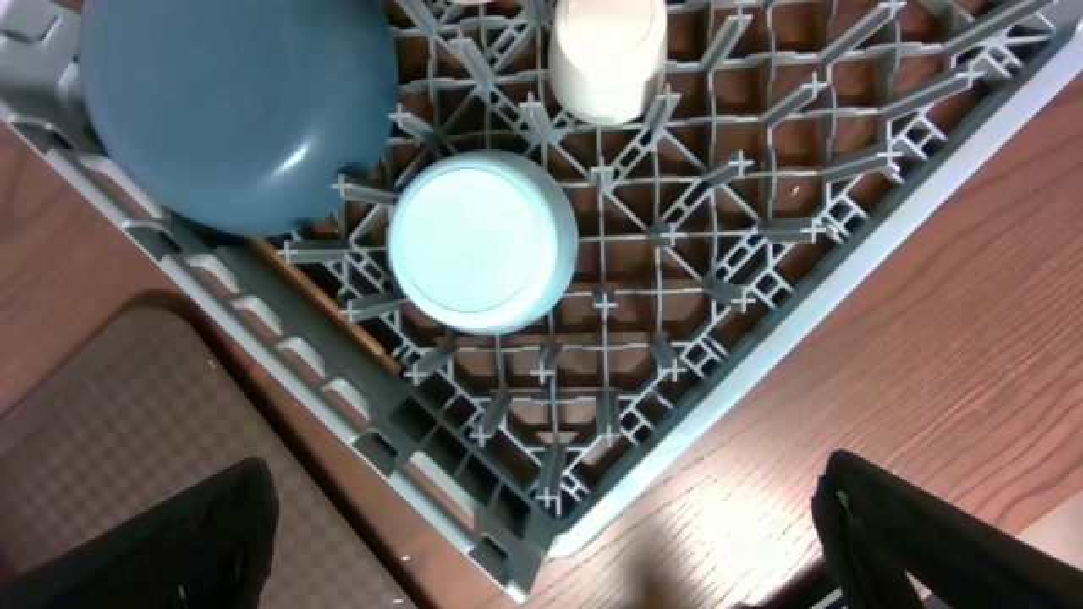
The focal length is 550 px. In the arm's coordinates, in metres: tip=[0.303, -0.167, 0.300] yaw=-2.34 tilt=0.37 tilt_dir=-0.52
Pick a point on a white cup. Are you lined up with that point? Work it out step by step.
White cup: pixel (606, 43)
Going straight down, the gripper lands at: (580, 321)
Error right in the image ≈ 0.015 m
Error up in the image ≈ 0.155 m
Image right, in the arm's axes = (cos(yaw), sin(yaw)) = (cos(-2.34), sin(-2.34)) = (-0.696, -0.718)
Image up, in the arm's axes = (-sin(yaw), cos(yaw)) = (0.718, -0.696)
Move = error right × image right + error up × image up = 0.015 × (-0.696, -0.718) + 0.155 × (0.718, -0.696) = (0.101, -0.119) m
New position = tip + move = (0.303, -0.167) + (0.101, -0.119) = (0.404, -0.286) m
Length of the move = √(0.101² + (-0.119)²) = 0.156 m
Lined up (within 0.02 m)? 0.156 ≥ 0.02, so no
